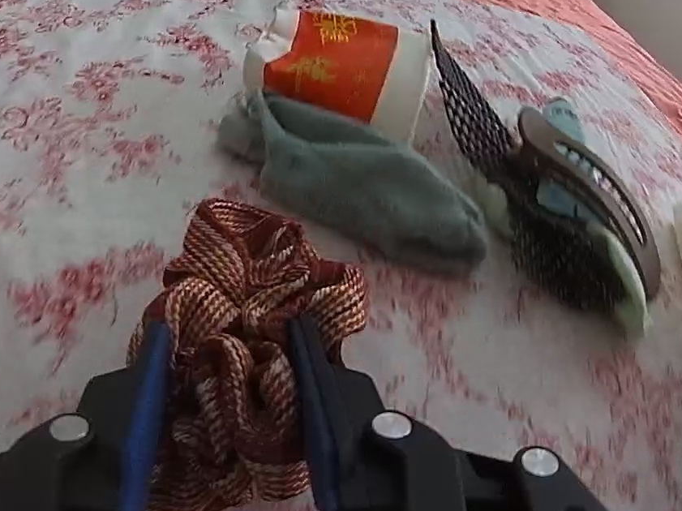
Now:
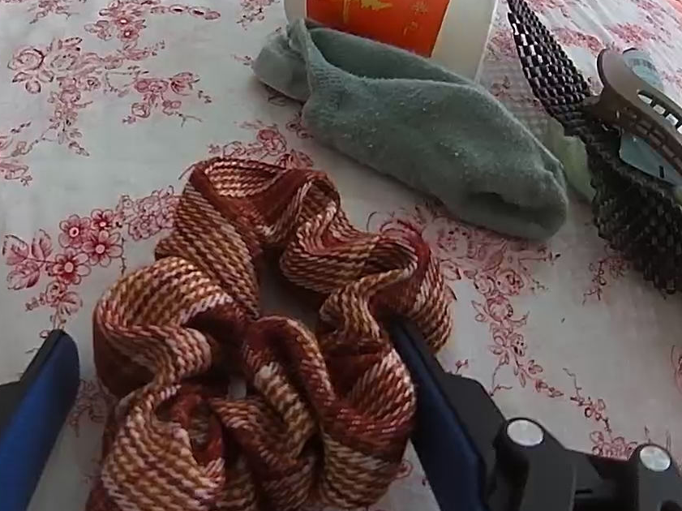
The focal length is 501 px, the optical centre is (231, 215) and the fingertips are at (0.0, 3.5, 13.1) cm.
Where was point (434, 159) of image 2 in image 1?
[372, 212]
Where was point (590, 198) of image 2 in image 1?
[509, 237]
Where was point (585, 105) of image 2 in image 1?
[507, 156]
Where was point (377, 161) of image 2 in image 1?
[324, 214]
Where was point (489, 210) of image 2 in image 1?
[419, 252]
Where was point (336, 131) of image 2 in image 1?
[289, 191]
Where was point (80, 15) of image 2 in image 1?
[58, 75]
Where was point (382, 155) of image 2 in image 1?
[328, 210]
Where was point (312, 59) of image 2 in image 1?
[269, 127]
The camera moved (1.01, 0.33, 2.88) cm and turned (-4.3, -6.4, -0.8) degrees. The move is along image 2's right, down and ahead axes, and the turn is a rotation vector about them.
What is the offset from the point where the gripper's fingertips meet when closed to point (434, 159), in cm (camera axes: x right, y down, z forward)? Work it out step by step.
Same point in image 1: (372, 212)
Lens distortion: too large to triangulate
Depth ≈ 13.8 cm
Right of the camera ≈ 6.0 cm
Down from the camera ≈ -1.6 cm
From the fingertips = (right, down, depth) - fingertips = (6.0, -1.6, 13.8) - (0.0, 3.5, 13.1) = (6.0, -5.1, 0.7) cm
Between the fingers? no
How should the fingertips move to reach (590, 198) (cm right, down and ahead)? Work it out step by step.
Same point in image 1: (509, 237)
Lens distortion: too large to triangulate
Depth ≈ 14.1 cm
Right of the camera ≈ 12.5 cm
Down from the camera ≈ -0.6 cm
From the fingertips = (right, down, depth) - fingertips = (12.5, -0.6, 14.1) - (0.0, 3.5, 13.1) = (12.5, -4.1, 1.0) cm
Between the fingers? no
